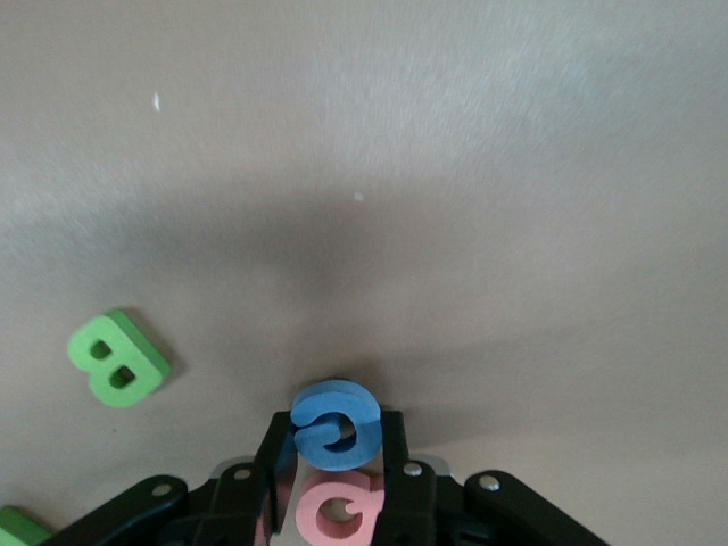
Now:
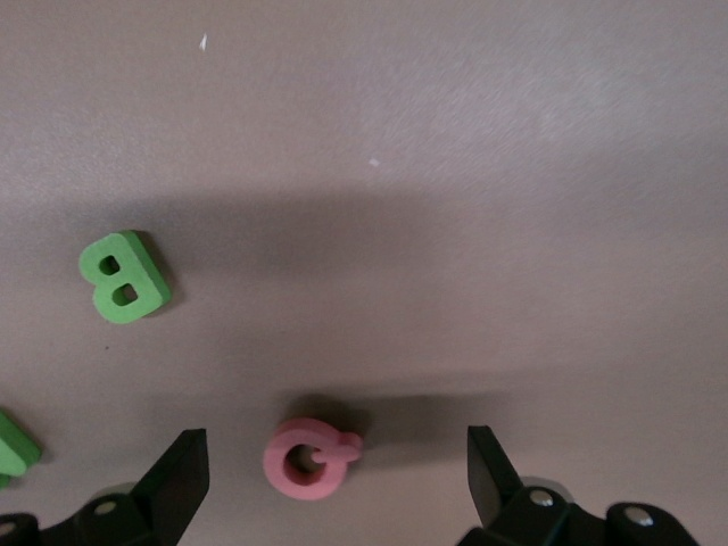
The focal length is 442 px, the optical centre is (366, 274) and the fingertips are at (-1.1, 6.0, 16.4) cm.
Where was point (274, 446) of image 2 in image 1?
[305, 505]
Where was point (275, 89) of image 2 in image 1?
[240, 138]
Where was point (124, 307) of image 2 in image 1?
[124, 390]
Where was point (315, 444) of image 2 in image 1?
[346, 496]
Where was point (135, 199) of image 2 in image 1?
[116, 275]
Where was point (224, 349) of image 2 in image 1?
[237, 412]
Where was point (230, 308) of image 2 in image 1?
[235, 368]
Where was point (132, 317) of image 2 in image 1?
[134, 398]
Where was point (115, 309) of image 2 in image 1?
[115, 393]
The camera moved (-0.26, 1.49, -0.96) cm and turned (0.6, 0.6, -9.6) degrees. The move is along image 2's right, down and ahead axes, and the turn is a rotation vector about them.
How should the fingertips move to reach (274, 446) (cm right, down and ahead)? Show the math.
Same point in image 1: (305, 505)
Lens distortion: small
Corrected for the turn = (305, 505) rotated by (-0.6, -0.6, 9.6) degrees = (262, 497)
Disparity in y = 497 - 446 = 51 px
Pixels from centre = 497 - 274 = 223 px
Depth = (focal length · move down - pixels from centre · move ahead) / disparity = (442 · 1.49 - 223 · (-0.96)) / 51 = (658.58 - (-214.08)) / 51 = 872.66 / 51 = 17.1 cm
Right of the camera = (x - centre x) · depth / focal length = (274 - 366) · 17.1 / 442 = -3.6 cm
Down from the camera = (y - centre y) · depth / focal length = (446 - 274) · 17.1 / 442 = 6.7 cm
From the fingertips = (right, down, depth) - fingertips = (-3.6, 6.7, 17.1) - (-1.1, 6.0, 16.4) = (-2.5, 0.7, 0.7) cm
Is that point where the fingertips would close? maybe
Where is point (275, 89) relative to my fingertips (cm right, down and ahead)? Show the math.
Same point in image 1: (240, 138)
Lens distortion: small
Corrected for the turn = (240, 138) rotated by (-0.6, -0.6, 9.6) degrees = (260, 123)
Disparity in y = 123 - 89 = 34 px
Pixels from centre = 123 - 274 = -151 px
Depth = (focal length · move down - pixels from centre · move ahead) / disparity = (442 · 1.49 - (-151) · (-0.96)) / 34 = (658.58 - 144.96) / 34 = 513.62 / 34 = 15.1 cm
Right of the camera = (x - centre x) · depth / focal length = (275 - 366) · 15.1 / 442 = -3.1 cm
Down from the camera = (y - centre y) · depth / focal length = (89 - 274) · 15.1 / 442 = -6.3 cm
From the fingertips = (right, down, depth) - fingertips = (-3.1, -6.3, 15.1) - (-1.1, 6.0, 16.4) = (-2.0, -12.3, -1.3) cm
Is that point where the fingertips would close? no
